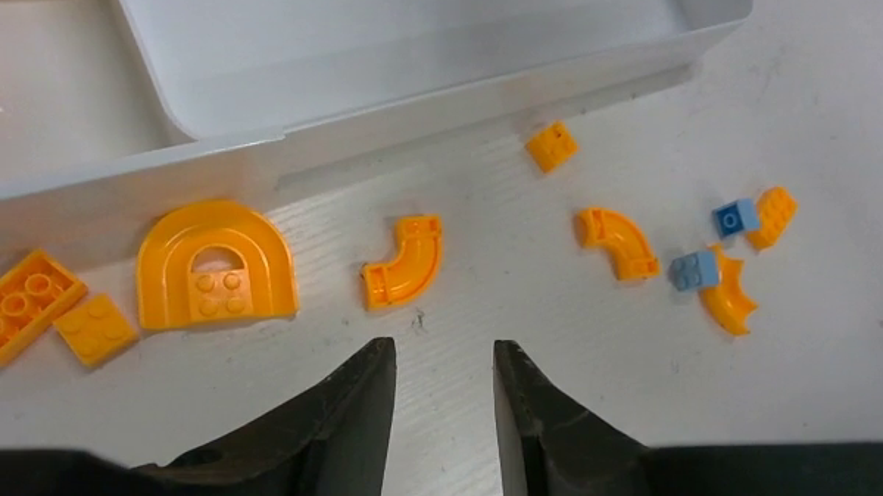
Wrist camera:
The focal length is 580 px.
Knock the blue cube at x=695, y=273 into the orange square brick at x=96, y=331: which way does the orange square brick at x=96, y=331 go on camera, right or left?
[a] right [b] left
[b]
If the blue cube at x=695, y=273 were nudged slightly to the left from the camera's view, would the blue cube at x=695, y=273 and the orange square brick at x=96, y=331 end up closer together or further apart?
[a] closer together [b] further apart
[a]
